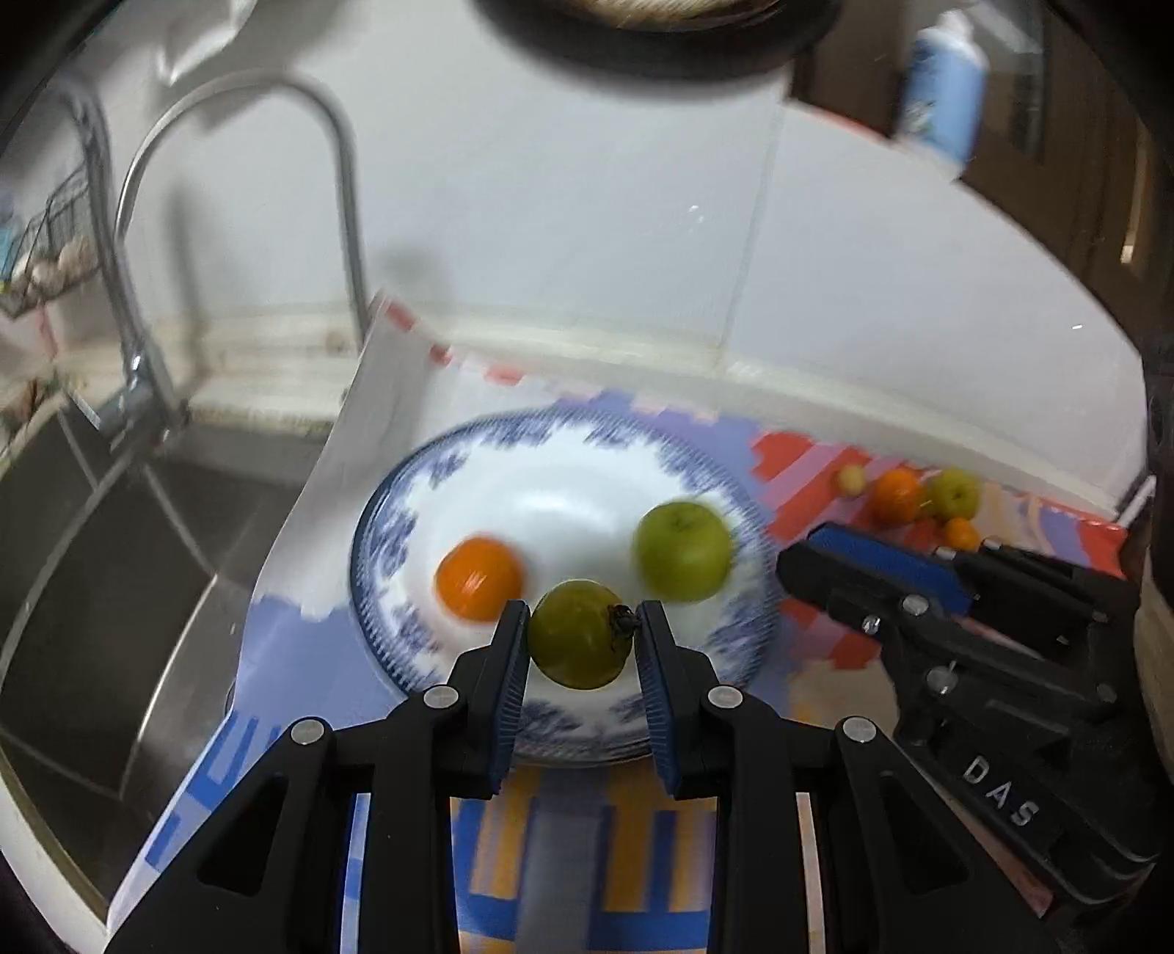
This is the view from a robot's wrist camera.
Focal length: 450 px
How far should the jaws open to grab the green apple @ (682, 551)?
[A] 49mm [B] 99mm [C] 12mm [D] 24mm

A

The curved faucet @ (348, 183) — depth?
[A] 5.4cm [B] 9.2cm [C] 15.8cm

C

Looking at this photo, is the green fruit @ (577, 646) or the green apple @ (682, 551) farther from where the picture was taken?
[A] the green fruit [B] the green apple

B

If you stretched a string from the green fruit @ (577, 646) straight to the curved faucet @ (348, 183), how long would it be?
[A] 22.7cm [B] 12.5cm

A

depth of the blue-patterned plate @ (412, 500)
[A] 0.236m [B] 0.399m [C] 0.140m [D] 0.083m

A

